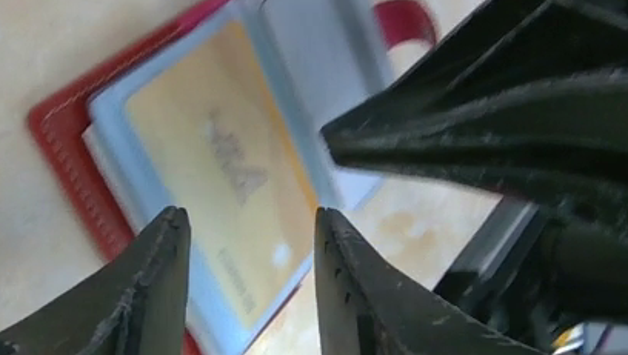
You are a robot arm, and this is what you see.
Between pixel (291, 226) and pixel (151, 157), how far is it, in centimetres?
Roughly 6.4 centimeters
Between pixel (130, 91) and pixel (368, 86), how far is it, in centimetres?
Roughly 11.0 centimeters
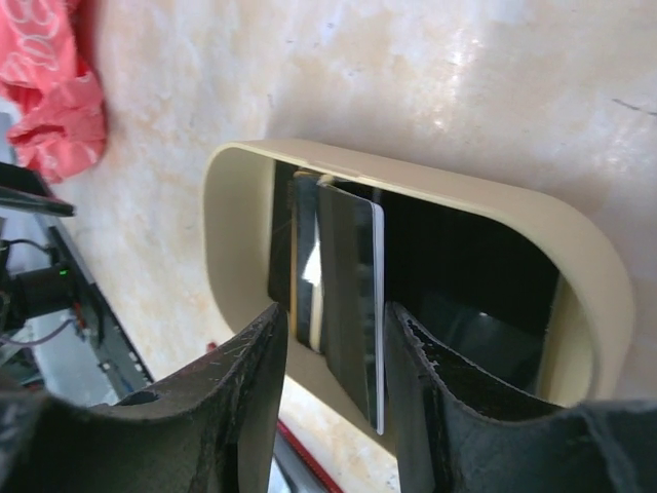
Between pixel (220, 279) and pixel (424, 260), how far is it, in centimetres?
Roughly 11.9 centimeters
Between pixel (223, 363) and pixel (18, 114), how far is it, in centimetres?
Roughly 60.8 centimeters
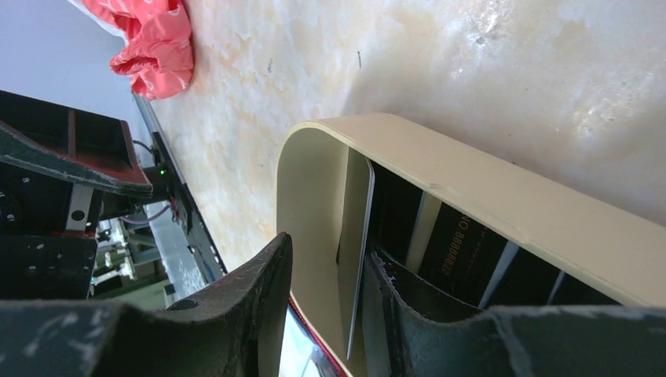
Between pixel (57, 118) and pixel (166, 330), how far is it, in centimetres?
Roughly 17.5 centimeters
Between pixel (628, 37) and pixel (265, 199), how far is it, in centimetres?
Roughly 24.6 centimeters
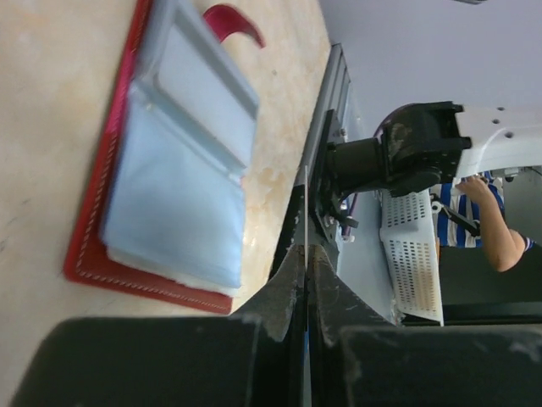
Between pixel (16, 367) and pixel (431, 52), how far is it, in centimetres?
Roughly 69.1 centimeters
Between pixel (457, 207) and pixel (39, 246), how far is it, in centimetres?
Roughly 163.9 centimeters
